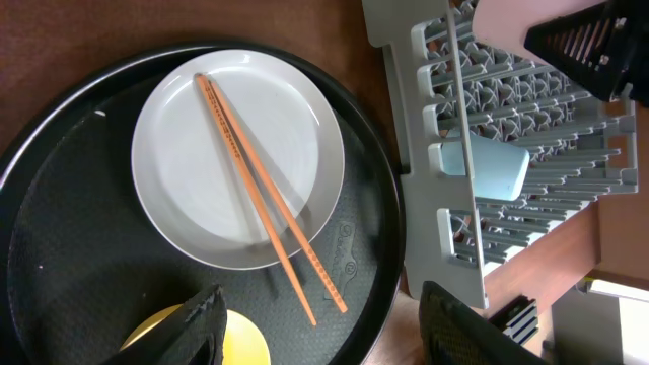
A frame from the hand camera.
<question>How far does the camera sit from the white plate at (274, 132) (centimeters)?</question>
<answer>The camera is 31 cm from the white plate at (274, 132).</answer>
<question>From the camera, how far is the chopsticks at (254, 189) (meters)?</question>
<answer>About 0.29 m.</answer>
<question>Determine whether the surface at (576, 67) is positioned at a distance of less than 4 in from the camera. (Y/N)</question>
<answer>N.</answer>
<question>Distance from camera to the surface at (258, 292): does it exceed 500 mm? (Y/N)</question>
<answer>N.</answer>
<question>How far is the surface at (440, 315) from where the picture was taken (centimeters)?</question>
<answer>I'd say 8 cm.</answer>
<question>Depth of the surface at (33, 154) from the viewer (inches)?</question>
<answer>Roughly 8 in.</answer>
